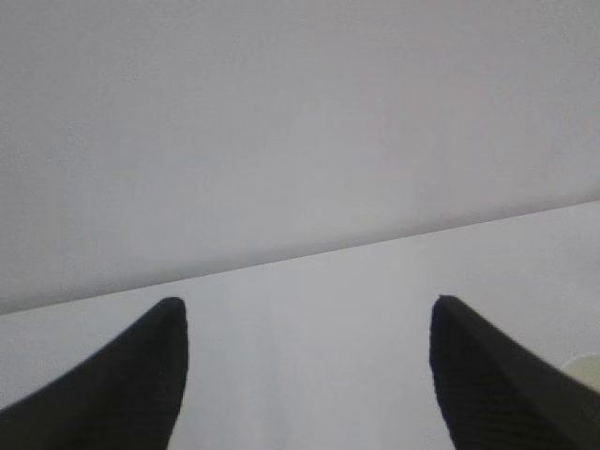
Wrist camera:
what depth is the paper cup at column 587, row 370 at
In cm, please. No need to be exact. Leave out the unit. 32
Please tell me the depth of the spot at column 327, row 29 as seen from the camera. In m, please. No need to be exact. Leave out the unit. 0.41
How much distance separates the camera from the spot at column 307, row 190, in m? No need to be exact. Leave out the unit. 0.54
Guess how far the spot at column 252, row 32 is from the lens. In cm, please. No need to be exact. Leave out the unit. 40
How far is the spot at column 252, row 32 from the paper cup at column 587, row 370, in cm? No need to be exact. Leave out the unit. 37
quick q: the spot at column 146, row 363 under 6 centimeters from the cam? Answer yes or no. No.
